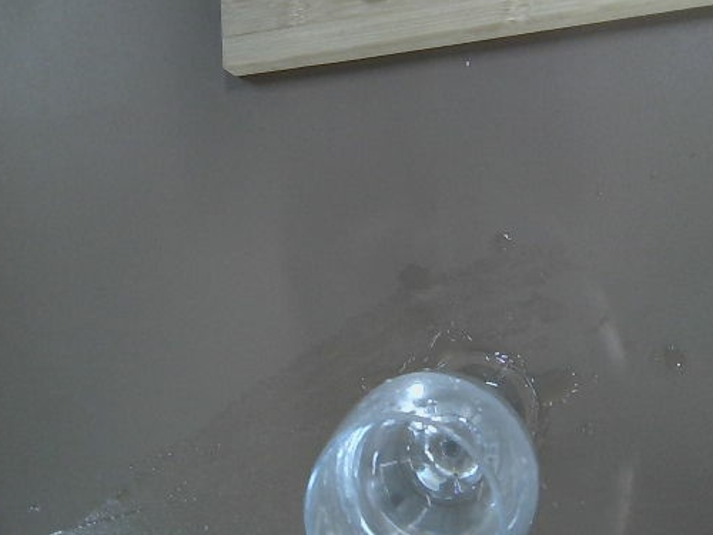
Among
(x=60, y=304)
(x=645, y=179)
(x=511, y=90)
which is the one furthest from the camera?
(x=60, y=304)

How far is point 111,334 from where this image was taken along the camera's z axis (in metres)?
0.459

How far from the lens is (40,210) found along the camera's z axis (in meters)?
0.482

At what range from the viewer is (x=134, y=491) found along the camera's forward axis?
44.7cm

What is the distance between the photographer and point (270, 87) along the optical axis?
17.07 inches

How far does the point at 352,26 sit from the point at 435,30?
51 mm

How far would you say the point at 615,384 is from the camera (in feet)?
1.190

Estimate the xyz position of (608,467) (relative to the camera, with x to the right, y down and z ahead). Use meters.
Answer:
(0.139, 0.110, 0.361)

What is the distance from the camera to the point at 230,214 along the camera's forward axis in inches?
17.21

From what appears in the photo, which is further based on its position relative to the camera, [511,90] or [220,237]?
[220,237]

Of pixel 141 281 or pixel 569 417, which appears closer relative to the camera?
pixel 569 417

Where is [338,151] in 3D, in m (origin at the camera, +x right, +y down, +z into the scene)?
(-0.011, -0.073, 0.417)

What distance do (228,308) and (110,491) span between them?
152 millimetres

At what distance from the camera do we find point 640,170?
364 millimetres

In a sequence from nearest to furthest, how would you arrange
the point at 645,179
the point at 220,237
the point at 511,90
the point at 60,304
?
the point at 645,179 < the point at 511,90 < the point at 220,237 < the point at 60,304

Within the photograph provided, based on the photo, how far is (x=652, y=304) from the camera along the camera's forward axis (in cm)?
35.9

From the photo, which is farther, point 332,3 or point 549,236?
point 332,3

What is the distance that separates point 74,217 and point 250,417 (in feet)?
0.631

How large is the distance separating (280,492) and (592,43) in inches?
12.96

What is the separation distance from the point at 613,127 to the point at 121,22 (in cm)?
34.0

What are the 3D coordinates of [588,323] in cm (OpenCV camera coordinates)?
(13.0, 3.1, 36.8)

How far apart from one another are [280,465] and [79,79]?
0.307 meters

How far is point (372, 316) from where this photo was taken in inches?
15.94
